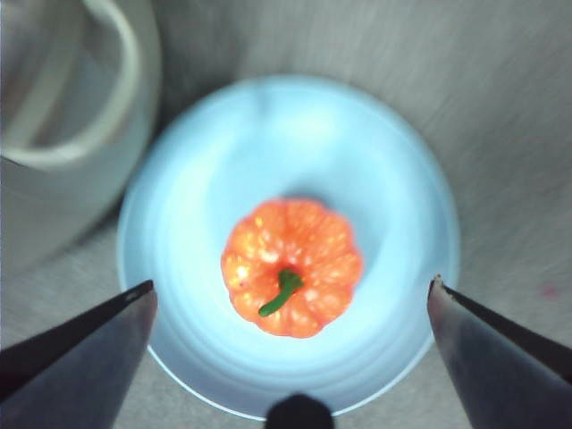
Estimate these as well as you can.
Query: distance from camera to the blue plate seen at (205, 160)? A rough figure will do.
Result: 26 cm.
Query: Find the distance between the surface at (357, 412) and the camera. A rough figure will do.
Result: 25 cm.
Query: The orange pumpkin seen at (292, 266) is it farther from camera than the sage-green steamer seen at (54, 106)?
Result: Yep.
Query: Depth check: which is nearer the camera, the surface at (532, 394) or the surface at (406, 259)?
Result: The surface at (532, 394).
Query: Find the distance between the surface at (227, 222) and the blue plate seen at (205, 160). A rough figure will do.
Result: 4 cm.
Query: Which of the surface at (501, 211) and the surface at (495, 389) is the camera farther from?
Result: The surface at (501, 211).
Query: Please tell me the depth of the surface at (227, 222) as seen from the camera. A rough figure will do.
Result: 27 cm.
